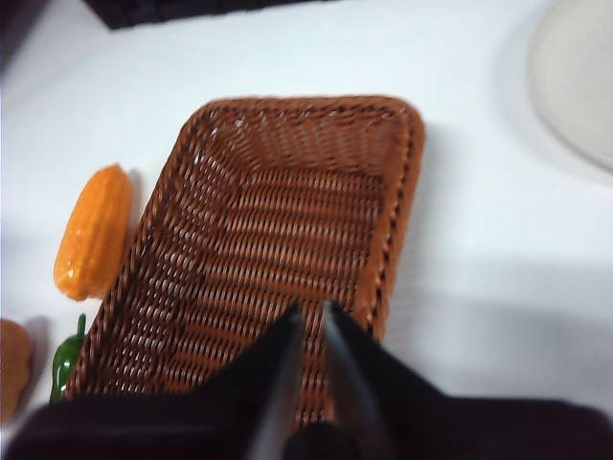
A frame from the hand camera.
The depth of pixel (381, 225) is 26.2 cm.
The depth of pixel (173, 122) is 46.5 cm.
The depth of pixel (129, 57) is 55.4 cm.
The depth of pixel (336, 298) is 31.4 cm.
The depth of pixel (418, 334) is 28.9 cm.
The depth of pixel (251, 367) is 8.8 cm.
